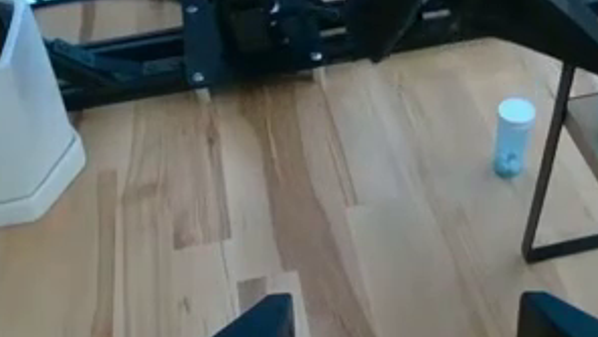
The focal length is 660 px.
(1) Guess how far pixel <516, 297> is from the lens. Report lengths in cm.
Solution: 43.2
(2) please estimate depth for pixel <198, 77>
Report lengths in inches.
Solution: 23.1
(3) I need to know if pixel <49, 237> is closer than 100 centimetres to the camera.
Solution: yes
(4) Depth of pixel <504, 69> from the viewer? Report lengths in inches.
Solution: 23.2
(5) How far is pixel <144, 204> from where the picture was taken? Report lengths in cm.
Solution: 52.8
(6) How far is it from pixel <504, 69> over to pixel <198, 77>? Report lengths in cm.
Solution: 27.4
